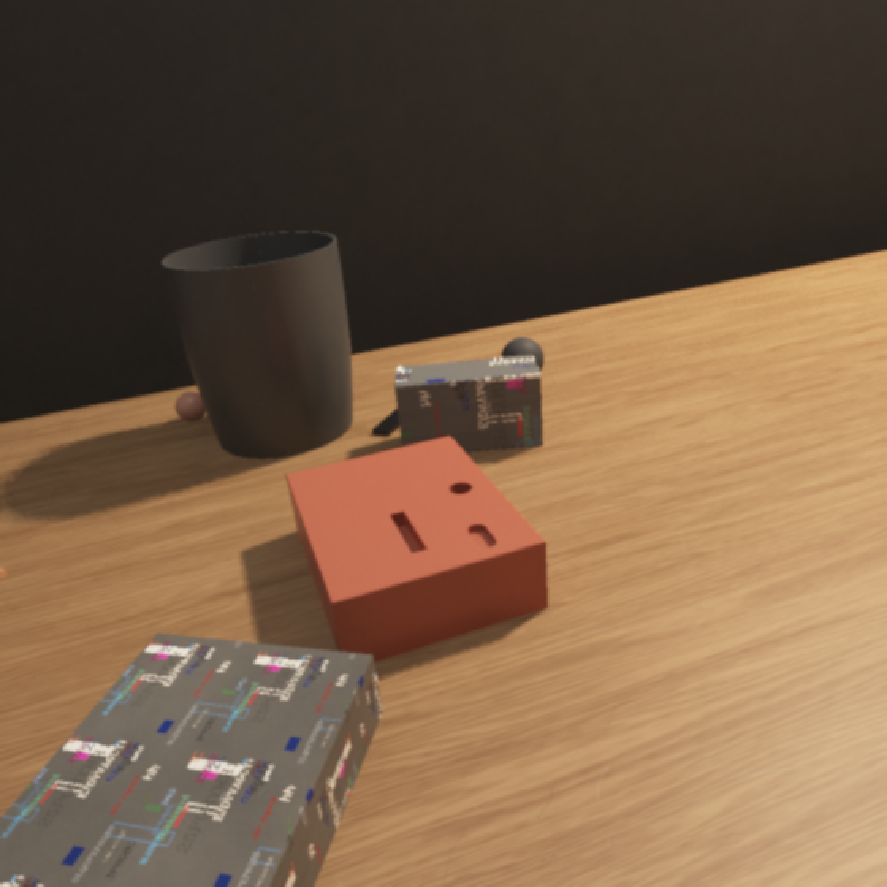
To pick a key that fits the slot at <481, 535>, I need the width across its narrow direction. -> around 10 millimetres
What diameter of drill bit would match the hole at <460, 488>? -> around 14 millimetres
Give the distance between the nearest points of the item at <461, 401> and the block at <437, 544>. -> around 55 millimetres
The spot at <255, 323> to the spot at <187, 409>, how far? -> around 162 millimetres
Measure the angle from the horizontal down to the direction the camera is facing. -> around 26°
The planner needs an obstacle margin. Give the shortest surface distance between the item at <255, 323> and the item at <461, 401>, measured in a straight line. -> around 44 millimetres
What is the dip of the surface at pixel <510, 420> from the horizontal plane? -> around 90°
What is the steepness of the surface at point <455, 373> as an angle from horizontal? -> around 1°
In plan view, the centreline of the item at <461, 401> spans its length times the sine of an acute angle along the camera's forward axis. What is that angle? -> around 1°
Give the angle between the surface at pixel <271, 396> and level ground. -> around 86°
